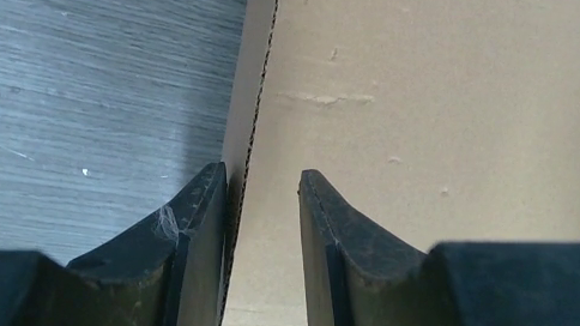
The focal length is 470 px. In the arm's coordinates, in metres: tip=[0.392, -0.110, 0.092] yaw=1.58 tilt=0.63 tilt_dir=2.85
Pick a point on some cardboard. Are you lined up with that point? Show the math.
Cardboard: pixel (458, 67)
Spot straight below the gripper: (229, 114)
Gap right in the picture: about 0.119 m
Gap up in the picture: about 0.017 m
Picture right, in the arm's axes = (cos(yaw), sin(yaw)) = (cos(1.58), sin(1.58)) = (-0.009, 1.000)
Picture up, in the arm's axes = (-sin(yaw), cos(yaw)) = (-1.000, -0.009)
Move = gap right * picture right + gap up * picture up = 0.119 * (-0.009, 1.000) + 0.017 * (-1.000, -0.009) = (-0.018, 0.119) m
Target = tip + move = (0.392, -0.110) + (-0.018, 0.119) = (0.374, 0.009) m
Distance to move = sqrt((-0.018)^2 + 0.119^2) = 0.120 m
Lined up (within 0.02 m)? 0.120 >= 0.02, so no
